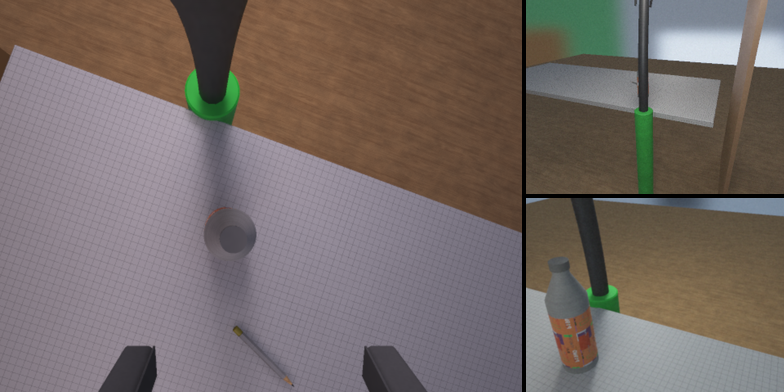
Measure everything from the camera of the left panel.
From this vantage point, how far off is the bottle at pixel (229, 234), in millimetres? 388 millimetres.
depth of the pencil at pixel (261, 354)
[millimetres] 588 millimetres.
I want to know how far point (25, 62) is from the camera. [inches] 22 inches.
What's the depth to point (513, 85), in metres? 1.48 metres.
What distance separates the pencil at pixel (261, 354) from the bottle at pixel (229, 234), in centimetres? 30 centimetres.
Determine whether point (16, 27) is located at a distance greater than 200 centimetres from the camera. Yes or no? No.
